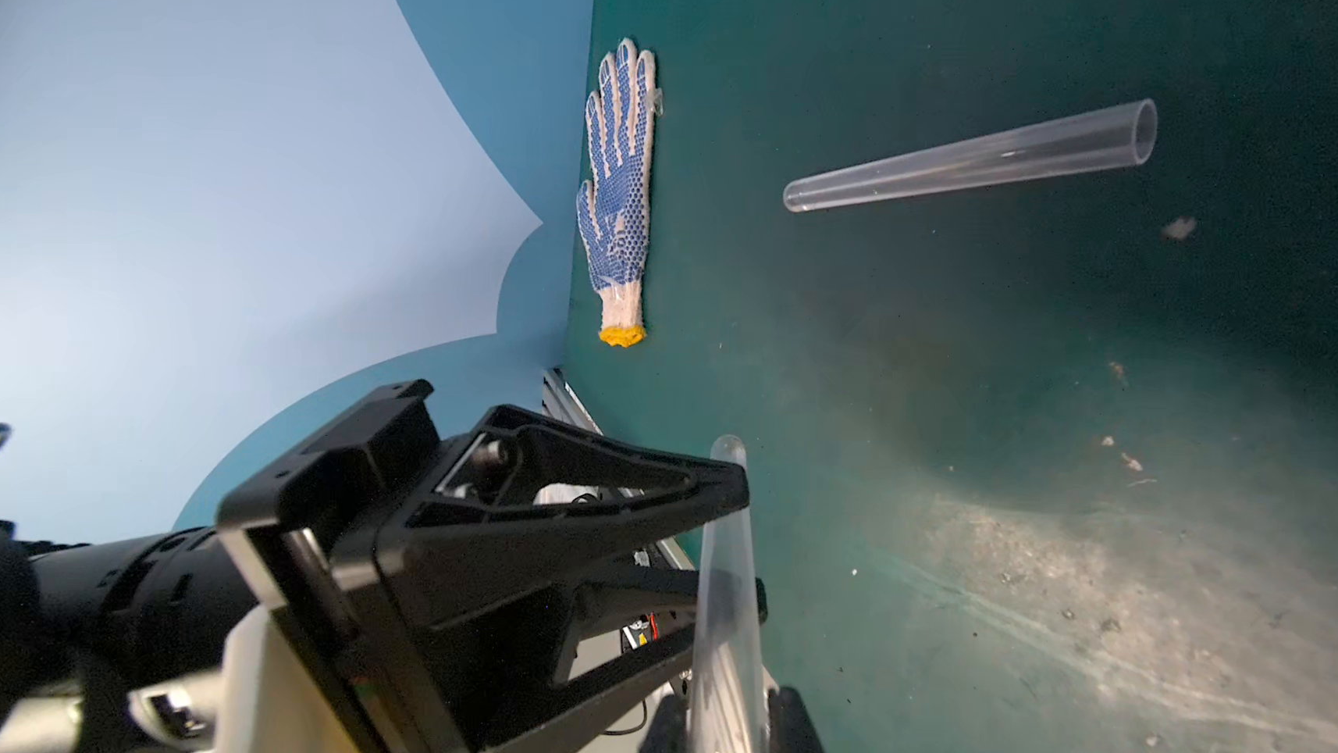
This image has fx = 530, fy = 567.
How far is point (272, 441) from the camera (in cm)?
51.4
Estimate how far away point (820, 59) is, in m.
0.245
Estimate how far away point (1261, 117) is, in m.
0.129
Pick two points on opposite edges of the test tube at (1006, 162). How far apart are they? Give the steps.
Physical span: about 14.3 cm
Opposite edges: (791, 211), (1156, 129)
Span in the image = sqrt((1156 - 791)^2 + (211 - 129)^2) = 374 px
